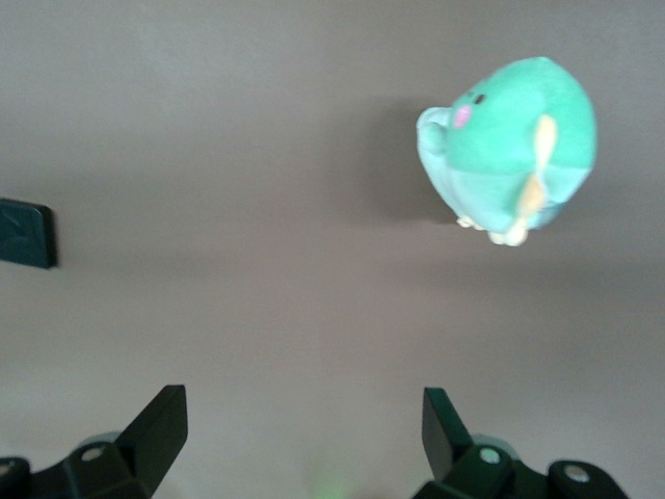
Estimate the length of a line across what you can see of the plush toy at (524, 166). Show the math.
Real size ≈ 11.0 cm
Opposite edges: (478, 83), (553, 217)
Size in pixels = sqrt((553 - 478)^2 + (217 - 83)^2) = 154 px
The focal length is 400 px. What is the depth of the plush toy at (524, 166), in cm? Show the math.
Depth = focal length * real size / size in pixels = 400 * 11.0 / 154 = 28.6 cm
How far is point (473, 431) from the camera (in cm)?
56.2
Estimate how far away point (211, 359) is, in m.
0.56
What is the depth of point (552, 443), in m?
0.56
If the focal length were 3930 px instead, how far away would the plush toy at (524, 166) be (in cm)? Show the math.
Depth = focal length * real size / size in pixels = 3930 * 11.0 / 154 = 280.7 cm
